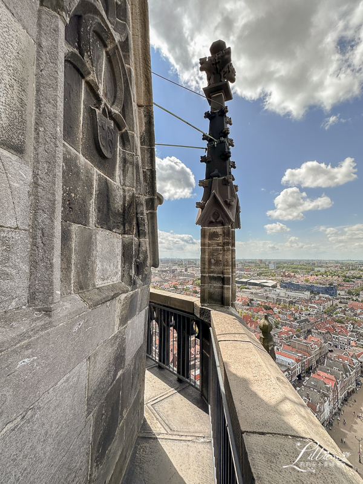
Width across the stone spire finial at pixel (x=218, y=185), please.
Approx. 0.62 m.
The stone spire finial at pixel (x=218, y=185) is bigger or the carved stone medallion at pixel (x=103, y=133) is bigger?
The stone spire finial.
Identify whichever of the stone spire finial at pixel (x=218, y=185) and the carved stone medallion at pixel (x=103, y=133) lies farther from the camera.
The stone spire finial.
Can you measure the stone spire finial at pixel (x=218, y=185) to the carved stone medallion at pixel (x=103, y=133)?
Approx. 2.78 m.
